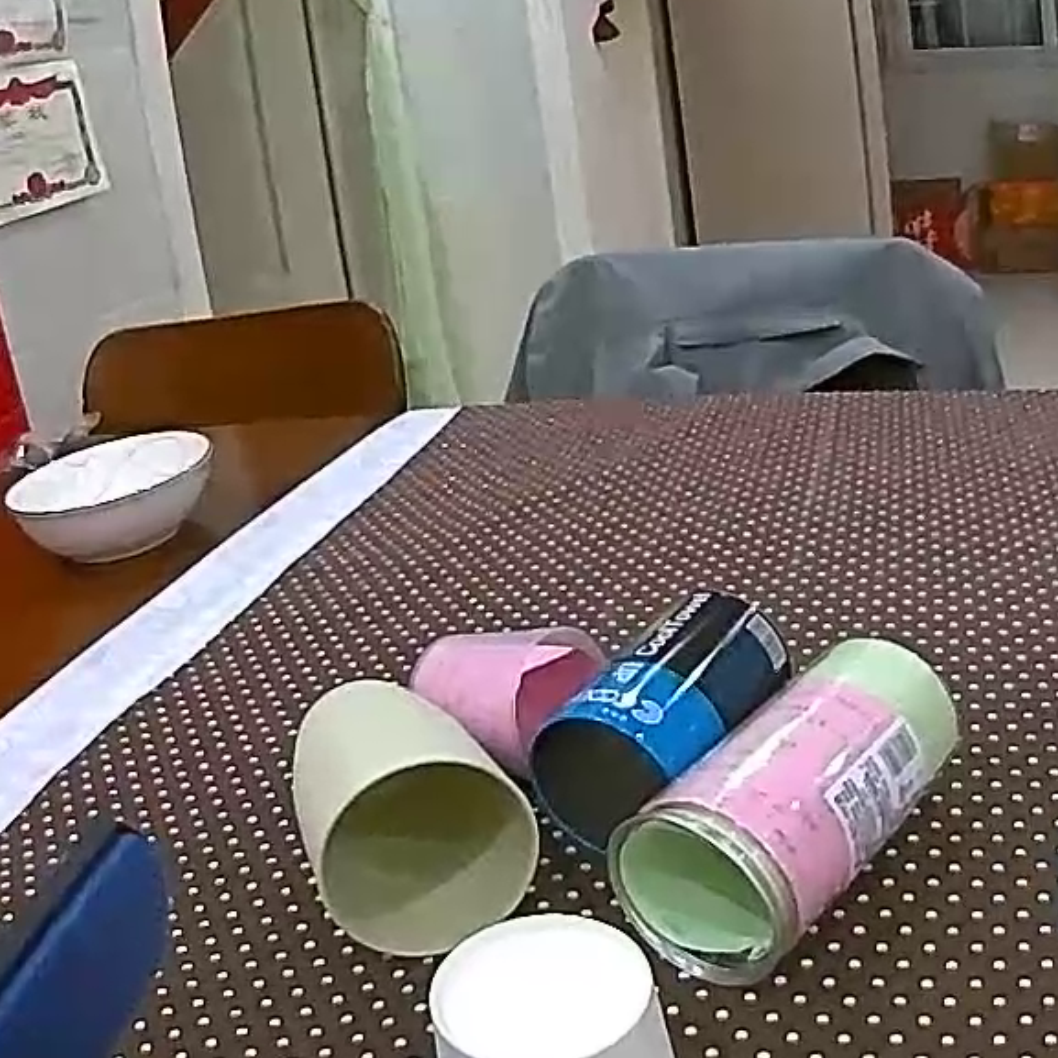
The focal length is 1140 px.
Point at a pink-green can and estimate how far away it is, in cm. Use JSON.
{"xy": [750, 848], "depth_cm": 33.0}
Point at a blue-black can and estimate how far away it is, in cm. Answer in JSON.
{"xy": [688, 683], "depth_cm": 42.3}
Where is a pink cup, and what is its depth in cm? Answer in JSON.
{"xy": [505, 683], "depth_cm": 45.0}
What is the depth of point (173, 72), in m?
2.363
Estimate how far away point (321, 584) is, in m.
0.693
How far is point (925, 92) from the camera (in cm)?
478.5
